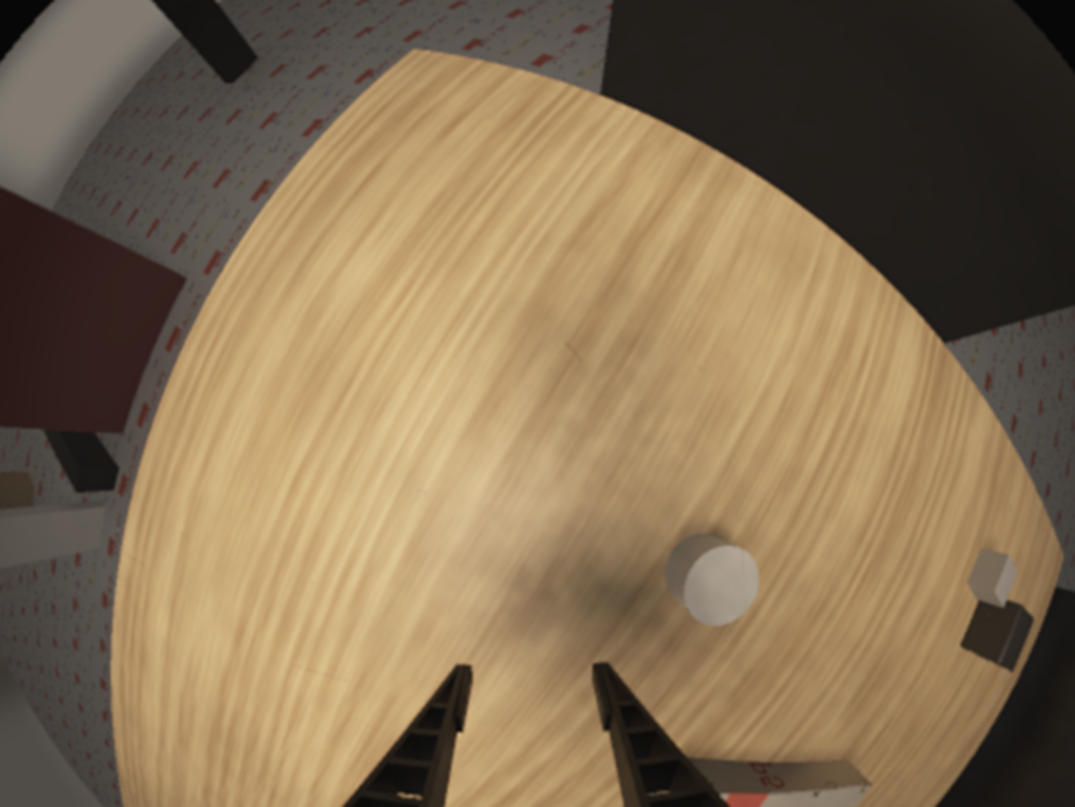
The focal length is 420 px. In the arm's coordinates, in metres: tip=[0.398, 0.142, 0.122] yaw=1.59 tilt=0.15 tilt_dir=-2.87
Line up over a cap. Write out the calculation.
Cap: at (711, 579)
Going straight down, the gripper lands at: (536, 612)
Error right in the picture ≈ 0.059 m
Error up in the picture ≈ 0.019 m
Picture right, in the arm's axes = (cos(yaw), sin(yaw)) = (cos(1.59), sin(1.59)) = (-0.019, 1.000)
Picture up, in the arm's axes = (-sin(yaw), cos(yaw)) = (-1.000, -0.019)
Move = error right × picture right + error up × picture up = 0.059 × (-0.019, 1.000) + 0.019 × (-1.000, -0.019) = (-0.020, 0.059) m
Goal = tip + move = (0.398, 0.142) + (-0.020, 0.059) = (0.378, 0.201) m
Distance to move = √((-0.020)² + 0.059²) = 0.062 m
Already lined up (within 0.02 m)? 0.062 ≥ 0.02, so no
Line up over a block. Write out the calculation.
Block: at (986, 574)
Going straight down, the gripper lands at: (536, 612)
Error right in the picture ≈ 0.265 m
Error up in the picture ≈ -0.008 m, after correcting for the viewing angle (in raw pixels, the point is above the landing spot)
Picture right, in the arm's axes = (cos(yaw), sin(yaw)) = (cos(1.59), sin(1.59)) = (-0.019, 1.000)
Picture up, in the arm's axes = (-sin(yaw), cos(yaw)) = (-1.000, -0.019)
Move = error right × picture right + error up × picture up = 0.265 × (-0.019, 1.000) + (-0.008) × (-1.000, -0.019) = (0.003, 0.265) m
Goal = tip + move = (0.398, 0.142) + (0.003, 0.265) = (0.401, 0.407) m
Distance to move = √(0.003² + 0.265²) = 0.265 m
Already lined up (within 0.02 m)? 0.265 ≥ 0.02, so no
